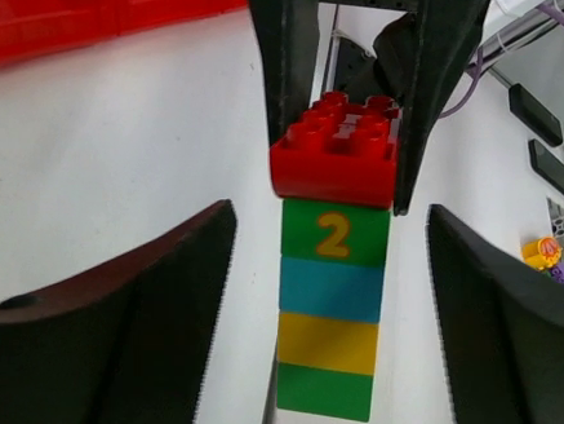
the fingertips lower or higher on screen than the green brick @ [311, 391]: higher
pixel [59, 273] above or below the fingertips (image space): below
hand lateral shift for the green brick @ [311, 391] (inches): left: 0.2
